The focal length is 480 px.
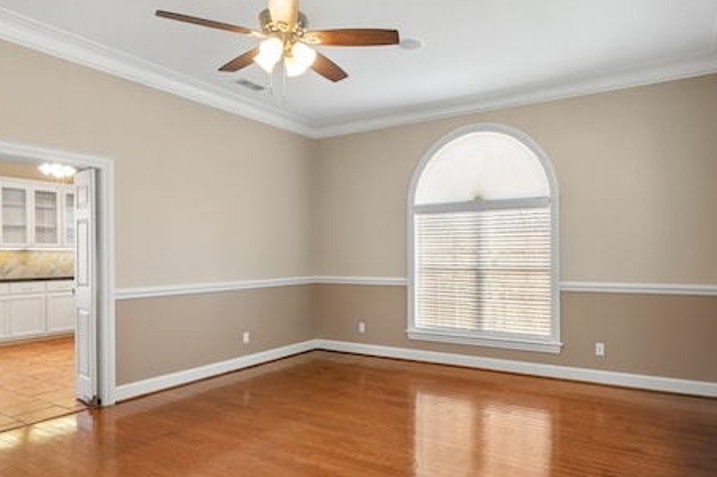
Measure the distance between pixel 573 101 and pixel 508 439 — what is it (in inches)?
135

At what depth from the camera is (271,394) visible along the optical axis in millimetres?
4518

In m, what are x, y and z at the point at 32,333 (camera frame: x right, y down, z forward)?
(-4.93, 1.48, 7.52)

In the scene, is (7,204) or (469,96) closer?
(469,96)

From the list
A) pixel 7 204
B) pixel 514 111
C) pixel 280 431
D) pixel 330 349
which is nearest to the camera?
pixel 280 431

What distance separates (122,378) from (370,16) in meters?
3.75

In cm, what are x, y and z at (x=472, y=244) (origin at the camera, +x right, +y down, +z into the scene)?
(134, 8, 546)

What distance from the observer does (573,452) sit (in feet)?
9.83

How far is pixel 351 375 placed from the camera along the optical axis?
5.18 m

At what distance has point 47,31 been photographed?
3942 millimetres

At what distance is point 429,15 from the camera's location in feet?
11.7

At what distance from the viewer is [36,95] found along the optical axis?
398cm

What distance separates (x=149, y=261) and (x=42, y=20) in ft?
6.76

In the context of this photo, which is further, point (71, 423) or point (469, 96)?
point (469, 96)

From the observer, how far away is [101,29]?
3.94 metres

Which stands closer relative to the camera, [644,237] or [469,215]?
[644,237]

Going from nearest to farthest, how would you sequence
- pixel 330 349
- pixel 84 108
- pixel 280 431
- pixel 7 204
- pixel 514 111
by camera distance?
pixel 280 431, pixel 84 108, pixel 514 111, pixel 330 349, pixel 7 204

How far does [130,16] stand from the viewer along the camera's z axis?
12.2ft

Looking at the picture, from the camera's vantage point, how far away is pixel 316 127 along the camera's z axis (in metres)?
6.61

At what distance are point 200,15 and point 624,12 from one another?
10.1ft

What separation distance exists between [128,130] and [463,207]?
3.50m

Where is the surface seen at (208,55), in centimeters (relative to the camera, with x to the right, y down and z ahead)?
(-128, -158, 437)

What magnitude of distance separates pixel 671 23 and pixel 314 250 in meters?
4.69
